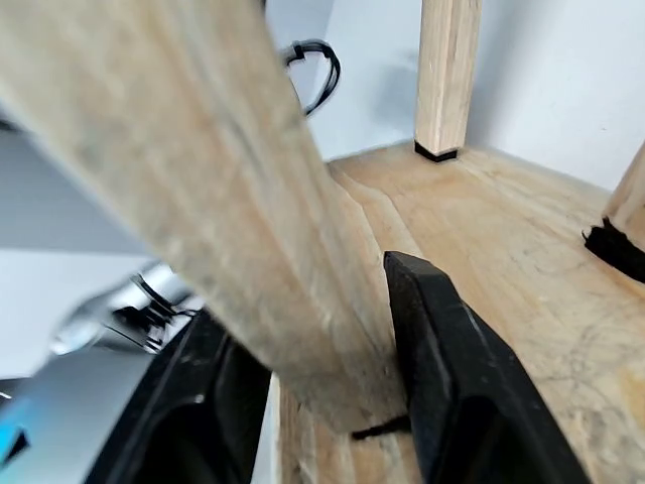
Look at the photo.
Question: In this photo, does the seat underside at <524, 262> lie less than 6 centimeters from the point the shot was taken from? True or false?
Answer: False

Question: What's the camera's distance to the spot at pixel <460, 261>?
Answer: I'd say 0.140 meters.

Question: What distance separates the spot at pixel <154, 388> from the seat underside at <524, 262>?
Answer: About 0.141 meters.

